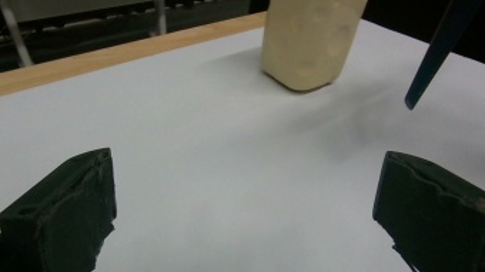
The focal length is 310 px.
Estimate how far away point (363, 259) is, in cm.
21.5
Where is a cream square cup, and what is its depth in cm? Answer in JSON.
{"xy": [314, 12], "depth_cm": 30.3}
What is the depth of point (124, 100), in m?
0.342
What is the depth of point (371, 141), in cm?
31.1
